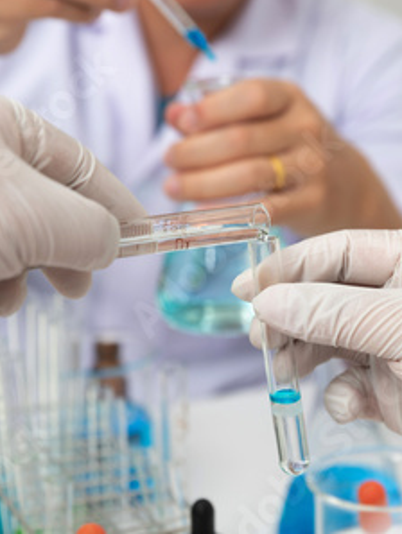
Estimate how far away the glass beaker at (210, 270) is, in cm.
105.6
